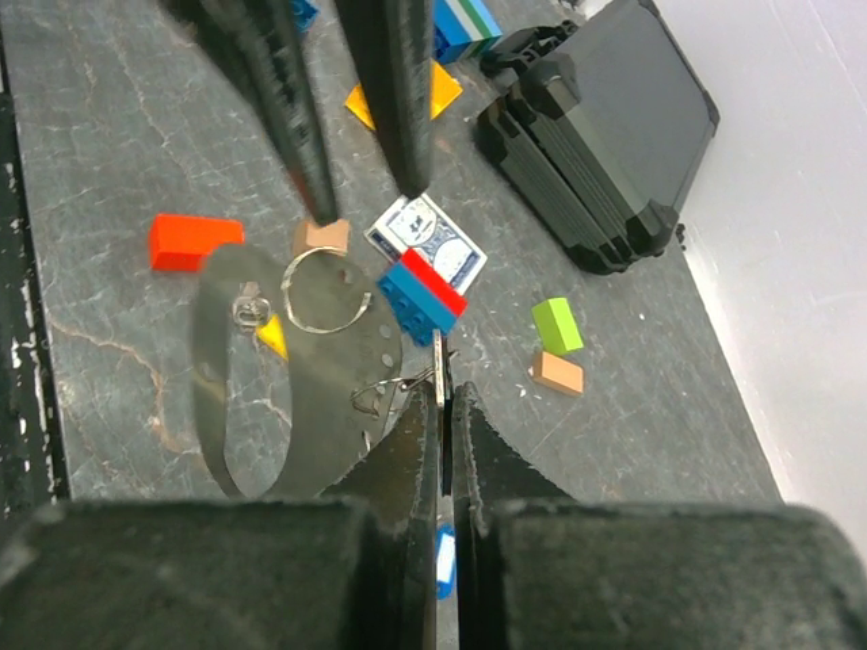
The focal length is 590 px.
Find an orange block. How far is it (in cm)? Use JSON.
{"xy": [187, 237], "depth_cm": 35.0}
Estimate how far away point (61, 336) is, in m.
0.313
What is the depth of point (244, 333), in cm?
37.5
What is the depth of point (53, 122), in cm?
35.0
